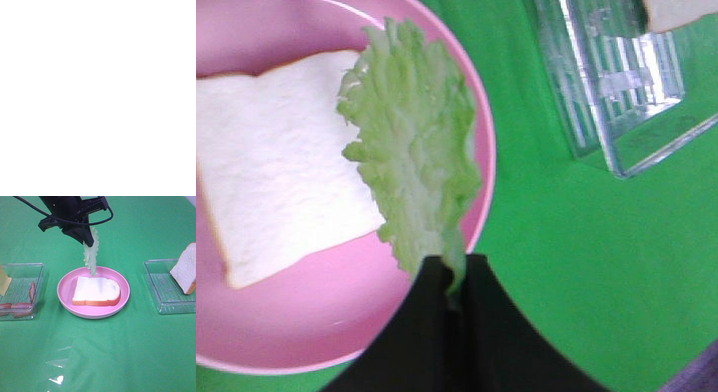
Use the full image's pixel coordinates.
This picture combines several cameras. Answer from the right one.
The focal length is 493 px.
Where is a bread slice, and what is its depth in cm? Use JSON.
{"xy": [273, 167], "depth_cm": 24.6}
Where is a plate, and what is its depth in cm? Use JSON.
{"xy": [233, 2], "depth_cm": 24.5}
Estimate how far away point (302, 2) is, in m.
0.261
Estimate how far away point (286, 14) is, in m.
0.259
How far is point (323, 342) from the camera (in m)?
0.272
